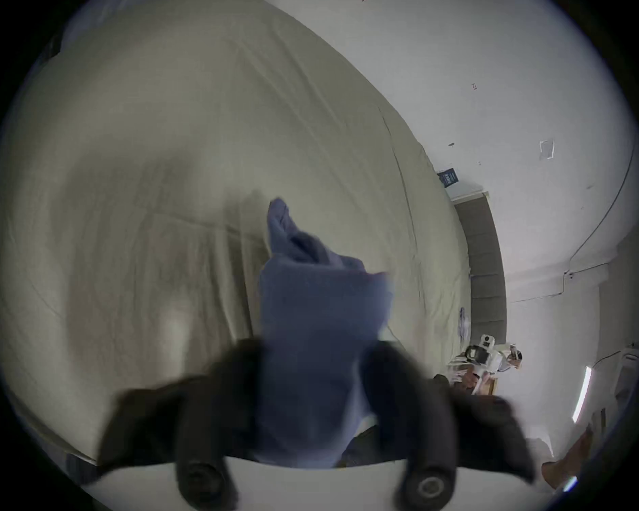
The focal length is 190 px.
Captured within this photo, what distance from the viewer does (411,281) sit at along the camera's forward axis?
371mm

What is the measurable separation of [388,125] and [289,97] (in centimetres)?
44.8

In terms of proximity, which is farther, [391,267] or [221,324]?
[391,267]

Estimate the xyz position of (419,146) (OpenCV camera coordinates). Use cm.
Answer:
(52.7, -57.9, 82.5)

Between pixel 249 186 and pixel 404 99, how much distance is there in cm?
100.8

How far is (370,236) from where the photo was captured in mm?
282

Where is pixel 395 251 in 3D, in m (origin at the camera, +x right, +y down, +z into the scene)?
(0.139, -0.007, 0.334)

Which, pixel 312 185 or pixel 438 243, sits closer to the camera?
pixel 312 185

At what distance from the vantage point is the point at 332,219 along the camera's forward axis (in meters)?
0.23

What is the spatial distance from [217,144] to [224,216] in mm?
74

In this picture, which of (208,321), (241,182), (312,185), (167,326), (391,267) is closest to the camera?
(167,326)

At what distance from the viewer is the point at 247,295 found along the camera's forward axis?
0.484 ft

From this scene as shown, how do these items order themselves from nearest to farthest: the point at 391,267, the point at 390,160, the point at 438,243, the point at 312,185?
the point at 312,185
the point at 391,267
the point at 390,160
the point at 438,243

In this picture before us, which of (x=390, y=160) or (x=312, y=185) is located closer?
(x=312, y=185)

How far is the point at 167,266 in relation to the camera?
10.7 cm

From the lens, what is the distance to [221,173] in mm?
146

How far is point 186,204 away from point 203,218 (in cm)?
1.8

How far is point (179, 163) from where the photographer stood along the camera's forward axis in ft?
0.39

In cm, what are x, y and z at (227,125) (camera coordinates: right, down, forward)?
(-9.3, -13.1, 15.1)

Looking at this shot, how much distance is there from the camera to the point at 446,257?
2.247 ft

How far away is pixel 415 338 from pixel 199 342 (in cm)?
40.5

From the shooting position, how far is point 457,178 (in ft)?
3.72

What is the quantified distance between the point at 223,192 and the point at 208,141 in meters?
0.06
